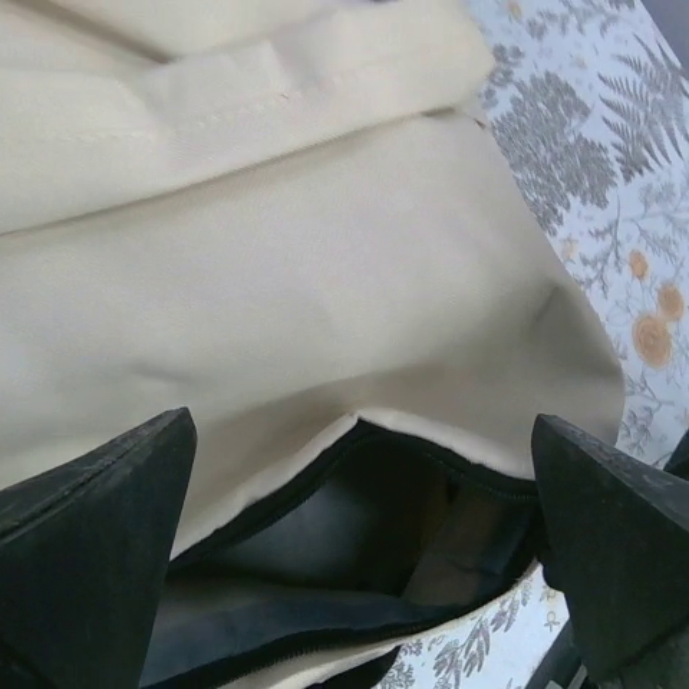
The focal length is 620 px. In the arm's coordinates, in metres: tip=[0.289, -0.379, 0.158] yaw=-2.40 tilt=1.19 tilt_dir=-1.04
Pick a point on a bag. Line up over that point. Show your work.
Bag: at (250, 147)
Going straight down, the gripper lands at: (270, 452)
Offset right in the picture ~ -0.023 m
Offset up in the picture ~ 0.084 m
Picture right, in the arm's axes = (cos(yaw), sin(yaw)) = (cos(-2.40), sin(-2.40)) = (-0.737, -0.675)
Picture up, in the arm's axes = (-sin(yaw), cos(yaw)) = (0.675, -0.737)
Move = offset right * picture right + offset up * picture up = -0.023 * (-0.737, -0.675) + 0.084 * (0.675, -0.737) = (0.074, -0.046) m
Target = tip + move = (0.289, -0.379) + (0.074, -0.046) = (0.363, -0.425) m
Distance to move = sqrt(0.074**2 + (-0.046)**2) = 0.087 m
Lined up already (within 0.02 m)? 0.087 >= 0.02, so no
